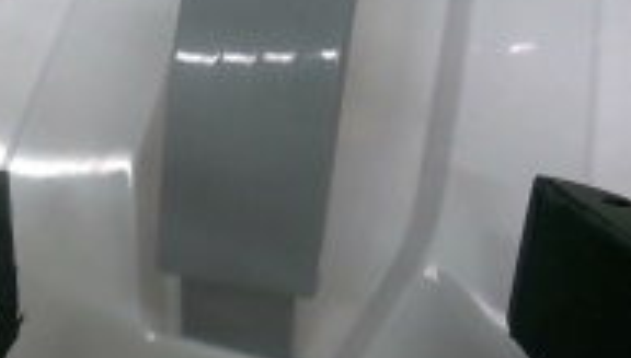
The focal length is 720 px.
**Question:** Less than 6 cm from the camera: is that where the grey handle near [261, 90] is? Answer yes or no.
**Answer:** No.

**Question:** Which one's further back, pixel [451, 270] or pixel [603, 201]?
**Answer:** Pixel [451, 270].

**Question:** How long would a straight line from pixel [593, 21] to the grey handle near [261, 90] be?
**Answer:** About 8.1 cm.

**Question:** Give the depth of pixel [106, 4] relative to the camera.
**Answer:** About 14.6 cm.

**Question:** Depth reading at pixel [386, 31]?
**Answer:** About 14.2 cm.

**Question:** quick check: pixel [593, 21] or pixel [303, 11] closer to cam?
**Answer:** Pixel [303, 11].

**Question:** Give an estimate of the distance between pixel [603, 201] and pixel [303, 11].
**Answer:** About 4.4 cm.

